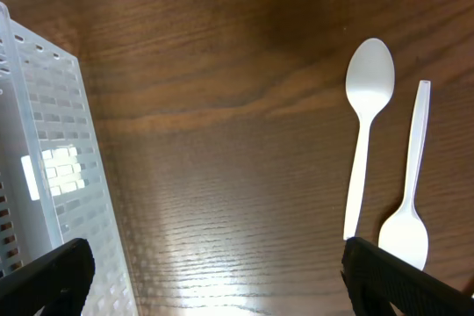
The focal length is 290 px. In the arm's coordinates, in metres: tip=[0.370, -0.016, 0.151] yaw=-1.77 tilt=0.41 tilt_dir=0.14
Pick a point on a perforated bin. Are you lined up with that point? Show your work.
Perforated bin: at (23, 194)
Spot straight below the gripper: (238, 187)
Gap right in the picture ≈ -0.216 m
Gap up in the picture ≈ -0.014 m
Picture right, in the arm's axes = (cos(yaw), sin(yaw)) = (cos(-1.77), sin(-1.77)) = (-0.198, -0.980)
Picture up, in the arm's axes = (-sin(yaw), cos(yaw)) = (0.980, -0.198)
Move = gap right × picture right + gap up × picture up = -0.216 × (-0.198, -0.980) + (-0.014) × (0.980, -0.198) = (0.029, 0.214) m
Goal = tip + move = (0.370, -0.016) + (0.029, 0.214) = (0.399, 0.198) m
Length of the move = √(0.029² + 0.214²) = 0.216 m
Lined up (within 0.02 m)? 0.216 ≥ 0.02, so no
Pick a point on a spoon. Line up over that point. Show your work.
Spoon: at (369, 77)
Spot straight below the gripper: (238, 187)
Gap right in the picture ≈ 0.106 m
Gap up in the picture ≈ 0.094 m
Picture right, in the arm's axes = (cos(yaw), sin(yaw)) = (cos(-1.77), sin(-1.77)) = (-0.198, -0.980)
Picture up, in the arm's axes = (-sin(yaw), cos(yaw)) = (0.980, -0.198)
Move = gap right × picture right + gap up × picture up = 0.106 × (-0.198, -0.980) + 0.094 × (0.980, -0.198) = (0.071, -0.122) m
Goal = tip + move = (0.370, -0.016) + (0.071, -0.122) = (0.441, -0.138) m
Length of the move = √(0.071² + (-0.122)²) = 0.141 m
Lined up to begin with (within 0.02 m)? 0.141 ≥ 0.02, so no
